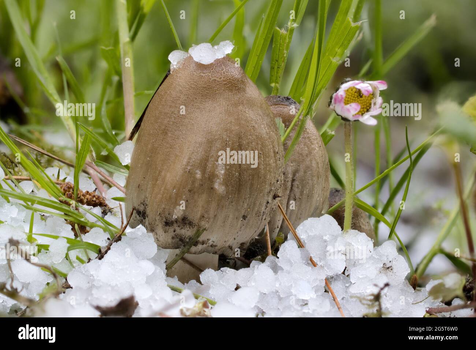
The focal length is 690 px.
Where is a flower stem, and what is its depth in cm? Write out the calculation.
Position in the image: (348, 175)
Endpoints: (348, 121), (348, 229)
Apparent size = 229 - 121 = 108 px
True size ≈ 3.1 cm
Depth = focal length · true size / apparent size = 690 · 3.1 / 108 = 19.8 cm
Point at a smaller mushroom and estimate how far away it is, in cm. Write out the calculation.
Position in the image: (298, 176)
Endpoints: (286, 236), (299, 106)
Apparent size = √((299 - 286)² + (236 - 106)²) = 131 px
True size ≈ 3.9 cm
Depth = focal length · true size / apparent size = 690 · 3.9 / 131 = 20.5 cm
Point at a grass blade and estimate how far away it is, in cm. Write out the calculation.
Position in the image: (406, 187)
Endpoints: (389, 238), (407, 128)
Apparent size = √((407 - 389)² + (238 - 128)²) = 111 px
True size ≈ 3.3 cm
Depth = focal length · true size / apparent size = 690 · 3.3 / 111 = 20.5 cm
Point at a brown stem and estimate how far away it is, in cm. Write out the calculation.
Position in the image: (309, 258)
Endpoints: (277, 203), (345, 316)
Apparent size = √((345 - 277)² + (316 - 203)²) = 132 px
True size ≈ 3.8 cm
Depth = focal length · true size / apparent size = 690 · 3.8 / 132 = 19.9 cm
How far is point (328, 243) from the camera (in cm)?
19.8
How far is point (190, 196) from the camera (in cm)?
18.0
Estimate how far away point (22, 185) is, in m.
0.224
